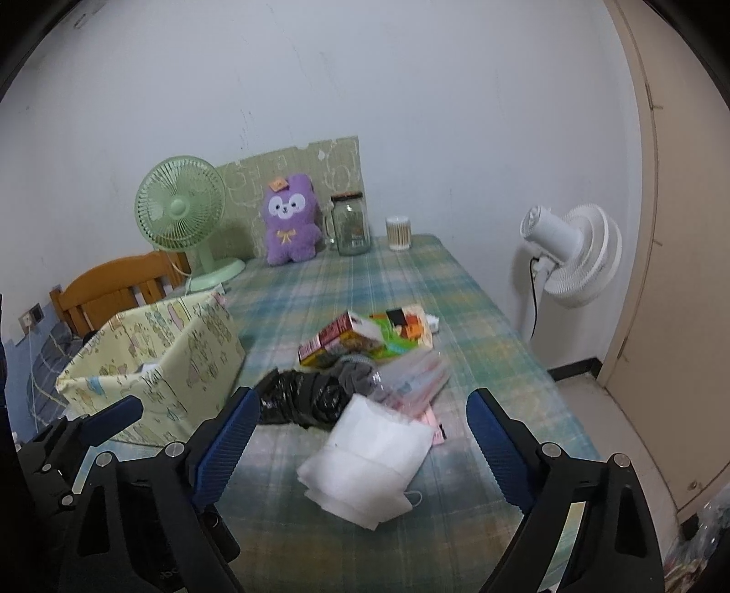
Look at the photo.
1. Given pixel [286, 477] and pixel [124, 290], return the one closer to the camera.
Pixel [286, 477]
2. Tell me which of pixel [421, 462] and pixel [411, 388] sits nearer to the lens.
Pixel [421, 462]
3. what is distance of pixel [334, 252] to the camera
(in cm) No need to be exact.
67 cm
